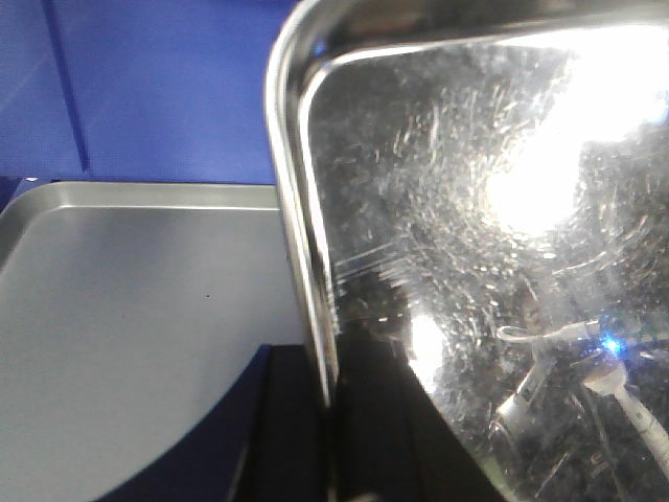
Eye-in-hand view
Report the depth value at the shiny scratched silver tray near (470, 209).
145 mm
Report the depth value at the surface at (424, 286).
144 mm
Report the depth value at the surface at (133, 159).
377 mm
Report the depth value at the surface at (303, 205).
136 mm
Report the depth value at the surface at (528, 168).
145 mm
